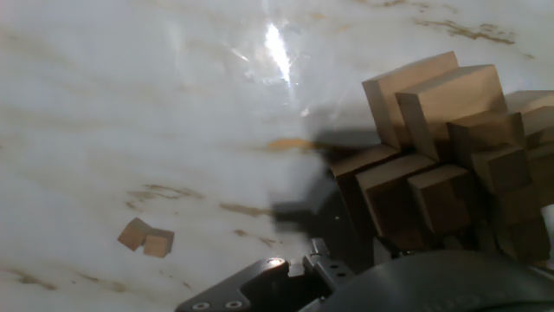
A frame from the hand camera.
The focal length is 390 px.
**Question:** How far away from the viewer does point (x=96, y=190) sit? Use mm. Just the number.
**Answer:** 372

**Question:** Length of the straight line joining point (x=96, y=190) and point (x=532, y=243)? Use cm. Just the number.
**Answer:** 35.1

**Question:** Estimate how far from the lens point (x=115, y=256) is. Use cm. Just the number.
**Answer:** 38.2

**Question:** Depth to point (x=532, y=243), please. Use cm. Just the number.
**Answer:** 21.5

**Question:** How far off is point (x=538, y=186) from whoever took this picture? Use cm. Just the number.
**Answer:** 22.8

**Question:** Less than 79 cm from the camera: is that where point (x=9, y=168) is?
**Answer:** yes

